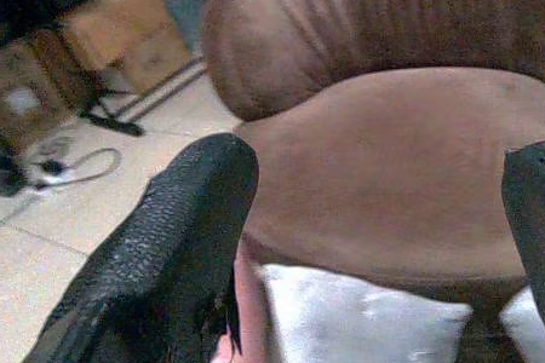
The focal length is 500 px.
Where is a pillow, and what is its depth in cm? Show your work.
Location: (368, 347)
Opposite edges: (277, 336), (453, 358)
Size in the image = √((453 − 277)² + (358 − 336)²) = 177 px
Actual size ≈ 21.7 cm
Distance from the camera = focal length × actual size / size in the image = 500 × 21.7 / 177 = 61.3 cm
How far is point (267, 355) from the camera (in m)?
0.846
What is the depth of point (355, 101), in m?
0.925
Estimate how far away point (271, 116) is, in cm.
98.5
